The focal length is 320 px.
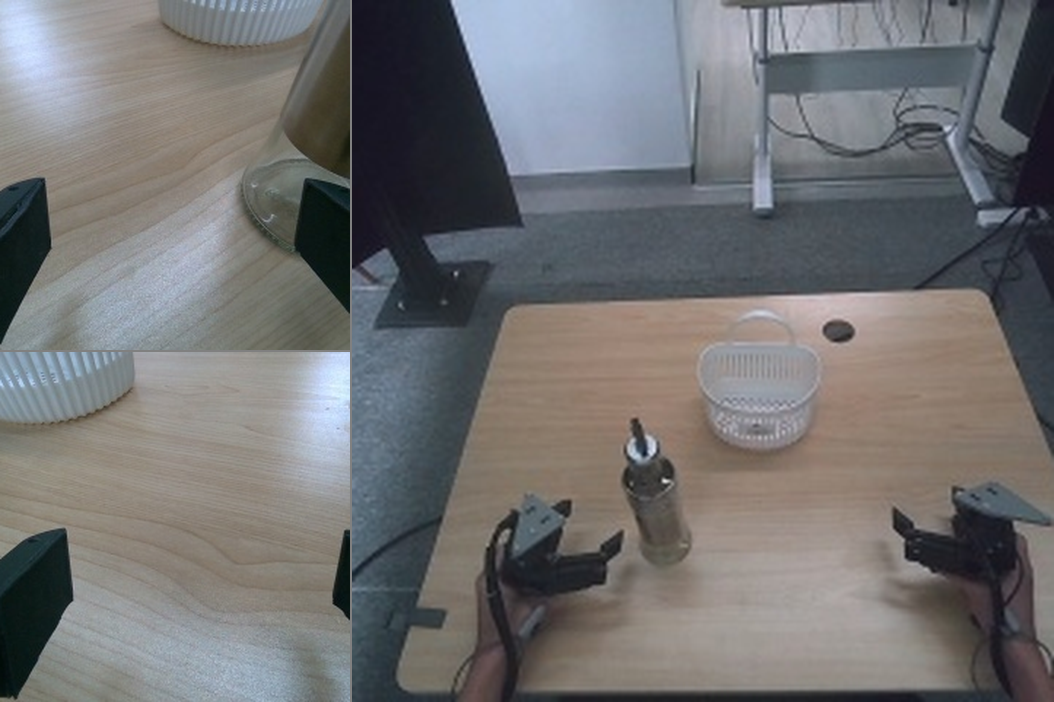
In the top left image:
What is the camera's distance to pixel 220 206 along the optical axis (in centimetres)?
15.9

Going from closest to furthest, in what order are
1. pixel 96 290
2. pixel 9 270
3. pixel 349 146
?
1. pixel 9 270
2. pixel 349 146
3. pixel 96 290

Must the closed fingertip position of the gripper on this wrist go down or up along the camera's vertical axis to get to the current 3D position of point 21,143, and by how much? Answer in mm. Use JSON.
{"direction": "up", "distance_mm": 26}

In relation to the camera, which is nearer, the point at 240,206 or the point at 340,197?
the point at 340,197

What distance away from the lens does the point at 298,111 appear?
0.115 meters

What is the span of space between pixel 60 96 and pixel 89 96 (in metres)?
0.020

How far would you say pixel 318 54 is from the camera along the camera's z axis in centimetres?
10.3

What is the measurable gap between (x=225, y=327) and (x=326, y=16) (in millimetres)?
111

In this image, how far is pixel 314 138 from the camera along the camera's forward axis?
0.110m

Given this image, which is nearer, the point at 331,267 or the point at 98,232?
the point at 331,267

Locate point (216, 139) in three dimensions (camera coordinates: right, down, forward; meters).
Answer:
(0.024, -0.021, 0.192)

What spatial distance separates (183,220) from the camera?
5.93 inches

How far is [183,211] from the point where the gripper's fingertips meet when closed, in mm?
42

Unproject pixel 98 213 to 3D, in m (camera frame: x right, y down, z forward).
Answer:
(-0.037, 0.018, 0.149)

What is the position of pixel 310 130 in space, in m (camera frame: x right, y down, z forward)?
(0.045, -0.015, 0.111)

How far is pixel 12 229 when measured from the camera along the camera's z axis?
0.235ft

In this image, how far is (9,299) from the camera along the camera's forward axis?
0.071 metres

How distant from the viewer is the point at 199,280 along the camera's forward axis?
132 mm

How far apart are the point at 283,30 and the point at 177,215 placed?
0.204 m

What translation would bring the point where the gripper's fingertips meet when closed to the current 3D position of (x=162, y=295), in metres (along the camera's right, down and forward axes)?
(-0.004, 0.040, 0.012)

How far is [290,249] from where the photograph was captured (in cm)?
14.2

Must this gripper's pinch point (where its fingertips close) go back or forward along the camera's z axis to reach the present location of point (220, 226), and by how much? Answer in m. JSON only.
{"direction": "forward", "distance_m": 0.037}

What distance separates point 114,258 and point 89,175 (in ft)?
0.165

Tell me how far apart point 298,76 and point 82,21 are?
0.241 metres

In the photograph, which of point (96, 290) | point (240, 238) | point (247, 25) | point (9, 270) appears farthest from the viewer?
point (247, 25)

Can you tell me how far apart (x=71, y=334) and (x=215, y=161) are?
0.111 metres
